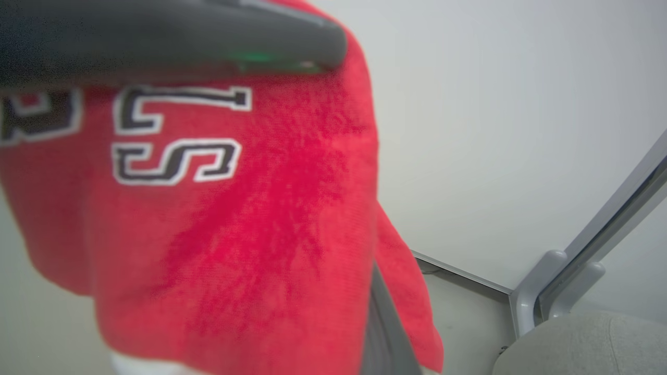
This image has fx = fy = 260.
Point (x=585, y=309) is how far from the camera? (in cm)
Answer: 57.1
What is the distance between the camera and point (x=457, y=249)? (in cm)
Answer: 64.7
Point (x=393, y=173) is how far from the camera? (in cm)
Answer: 61.8
